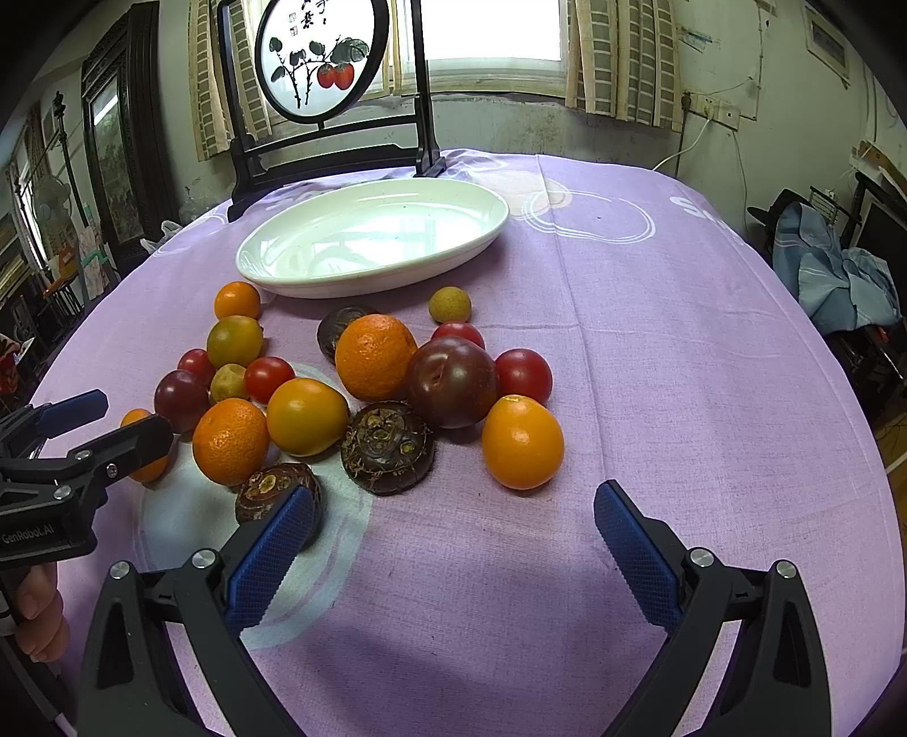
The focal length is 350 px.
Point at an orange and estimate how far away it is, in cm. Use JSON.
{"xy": [521, 436], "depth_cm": 12.9}
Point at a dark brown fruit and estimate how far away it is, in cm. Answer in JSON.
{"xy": [389, 444], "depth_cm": 14.2}
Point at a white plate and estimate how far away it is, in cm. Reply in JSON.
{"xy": [389, 234], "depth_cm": 31.1}
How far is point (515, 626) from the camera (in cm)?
10.5
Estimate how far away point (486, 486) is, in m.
0.146
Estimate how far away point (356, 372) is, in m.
0.156
